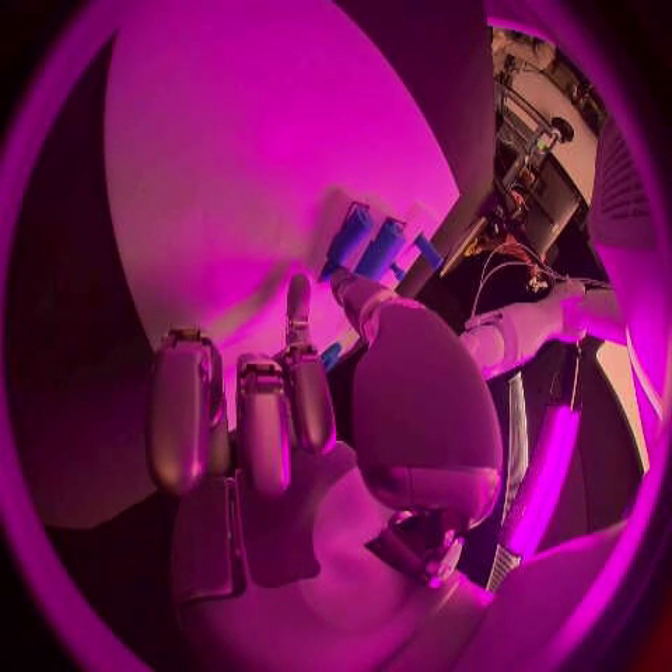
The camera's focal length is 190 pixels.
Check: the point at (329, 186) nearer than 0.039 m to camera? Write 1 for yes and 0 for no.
0
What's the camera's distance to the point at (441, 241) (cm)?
37.0 cm
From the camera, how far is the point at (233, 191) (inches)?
2.5 in
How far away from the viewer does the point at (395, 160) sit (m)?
0.109 m
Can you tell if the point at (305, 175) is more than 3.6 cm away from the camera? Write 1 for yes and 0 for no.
1
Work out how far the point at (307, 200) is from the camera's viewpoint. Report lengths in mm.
94 mm
